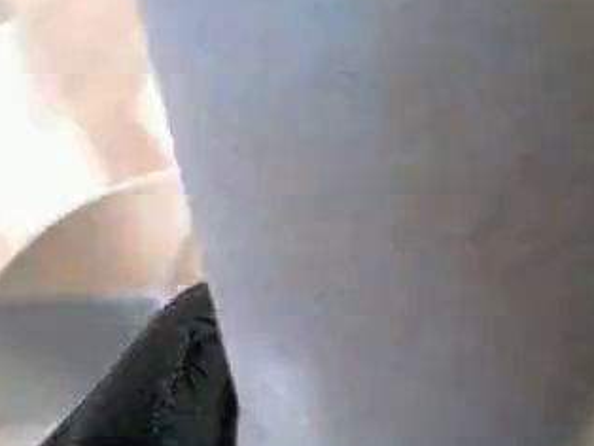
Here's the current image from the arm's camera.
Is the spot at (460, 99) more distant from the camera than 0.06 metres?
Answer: No.
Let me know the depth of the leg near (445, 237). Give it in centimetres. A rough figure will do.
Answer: Roughly 5 centimetres.
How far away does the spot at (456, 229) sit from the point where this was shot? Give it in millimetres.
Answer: Roughly 48 millimetres.
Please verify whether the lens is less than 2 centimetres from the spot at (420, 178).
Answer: No.
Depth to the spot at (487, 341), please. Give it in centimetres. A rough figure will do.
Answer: Roughly 5 centimetres.
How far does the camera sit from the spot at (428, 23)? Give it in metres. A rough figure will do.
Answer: Roughly 0.04 metres.
